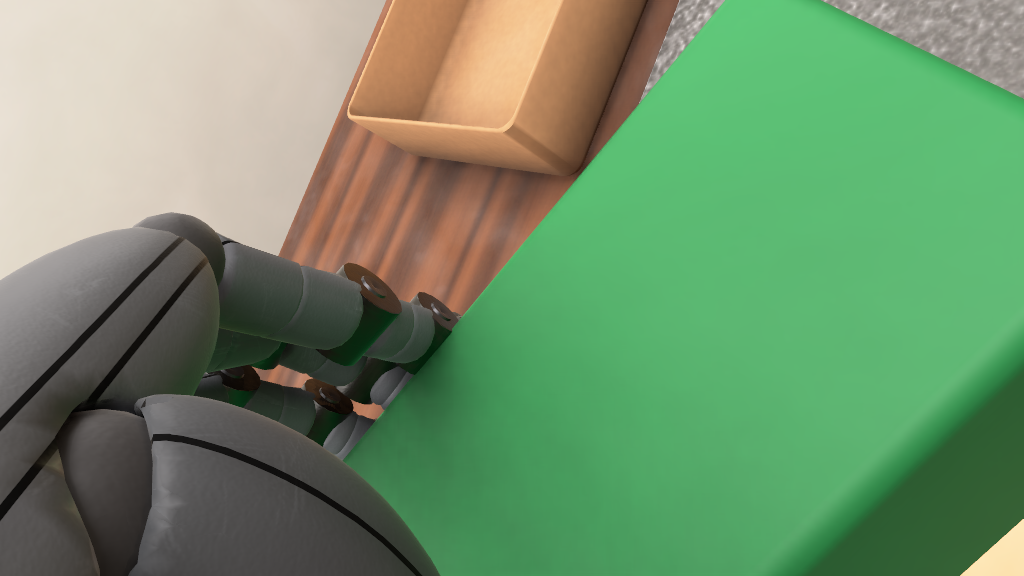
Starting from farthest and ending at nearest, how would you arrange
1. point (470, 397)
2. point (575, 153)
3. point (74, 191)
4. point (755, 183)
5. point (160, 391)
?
point (74, 191) > point (575, 153) > point (470, 397) > point (755, 183) > point (160, 391)

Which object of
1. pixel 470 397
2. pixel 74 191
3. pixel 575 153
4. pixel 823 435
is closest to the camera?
pixel 823 435

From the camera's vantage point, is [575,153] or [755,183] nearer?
[755,183]

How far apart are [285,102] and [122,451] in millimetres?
1742

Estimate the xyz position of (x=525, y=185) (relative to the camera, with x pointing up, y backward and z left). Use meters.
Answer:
(0.061, -0.509, -0.008)

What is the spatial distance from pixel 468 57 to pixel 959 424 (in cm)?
52.6

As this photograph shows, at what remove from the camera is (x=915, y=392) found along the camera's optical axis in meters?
0.10

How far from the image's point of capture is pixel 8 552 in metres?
0.06

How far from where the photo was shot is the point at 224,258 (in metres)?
0.12

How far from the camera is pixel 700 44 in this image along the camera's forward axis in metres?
0.15

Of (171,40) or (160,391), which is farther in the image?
(171,40)

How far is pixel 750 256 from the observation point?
0.13m

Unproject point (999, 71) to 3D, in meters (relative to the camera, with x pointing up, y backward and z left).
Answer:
(0.084, -0.332, -0.189)

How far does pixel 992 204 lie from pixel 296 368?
0.401ft

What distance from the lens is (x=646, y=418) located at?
0.419ft

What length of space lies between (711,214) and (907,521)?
0.169ft

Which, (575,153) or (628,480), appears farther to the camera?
(575,153)

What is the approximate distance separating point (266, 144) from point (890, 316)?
1.72 metres

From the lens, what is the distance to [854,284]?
0.11 m

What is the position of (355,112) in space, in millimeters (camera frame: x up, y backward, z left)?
(116, -565, 103)

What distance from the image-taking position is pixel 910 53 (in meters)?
0.12

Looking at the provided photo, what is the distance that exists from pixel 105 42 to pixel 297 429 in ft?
5.06

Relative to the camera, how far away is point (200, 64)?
159.7 centimetres
